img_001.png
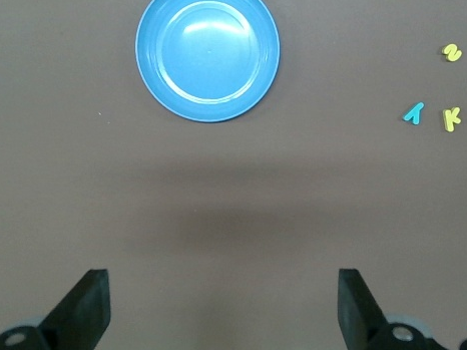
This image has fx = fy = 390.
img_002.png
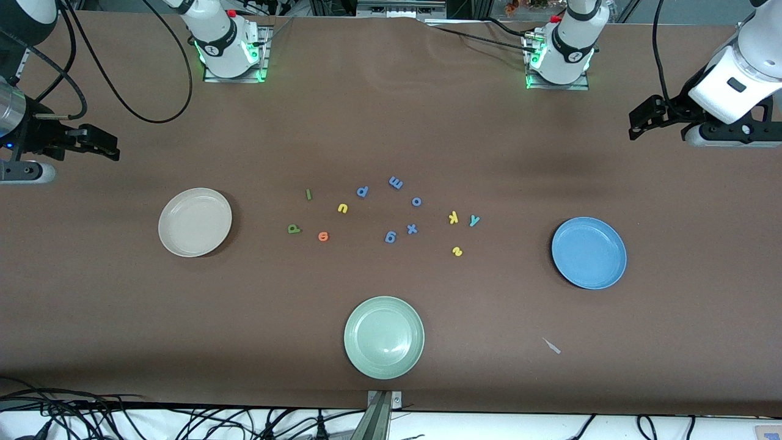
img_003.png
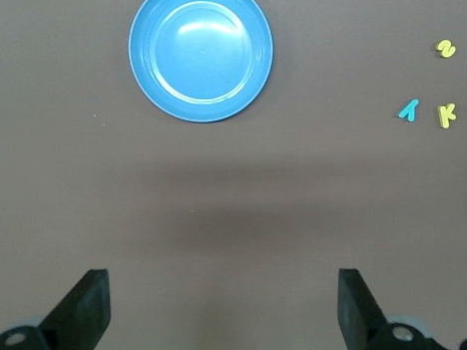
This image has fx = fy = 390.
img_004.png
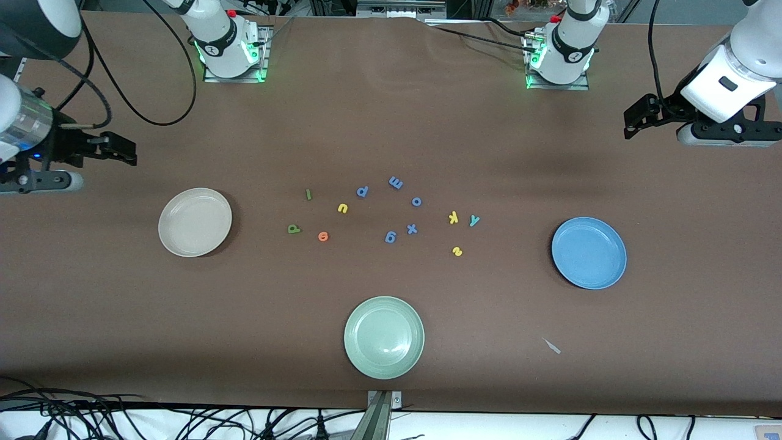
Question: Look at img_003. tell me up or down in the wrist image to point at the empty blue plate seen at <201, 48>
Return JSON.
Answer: {"answer": "up"}

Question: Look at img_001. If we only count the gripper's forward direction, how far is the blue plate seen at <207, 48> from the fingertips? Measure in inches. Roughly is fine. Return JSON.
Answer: {"answer_in": 16}

